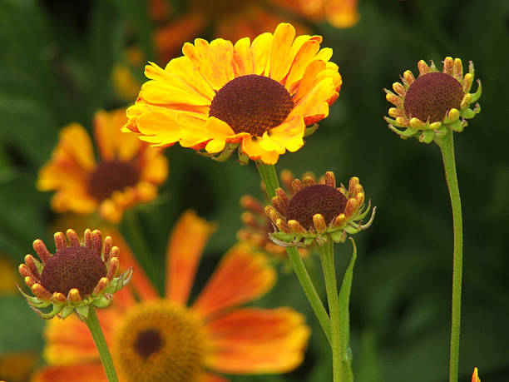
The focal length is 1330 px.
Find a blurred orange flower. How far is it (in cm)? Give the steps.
Pixel: (102, 176)
Edge pixels: (39, 176), (165, 162)
Size in the image = √((165 − 39)² + (176 − 162)²) = 127 px
Actual size ≈ 3.8 cm
Distance from the camera = focal length × actual size ÷ size in the image = 1330 × 3.8 ÷ 127 = 39.8 cm
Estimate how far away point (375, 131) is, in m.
0.427
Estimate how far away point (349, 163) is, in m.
0.426
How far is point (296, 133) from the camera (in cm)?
20.8
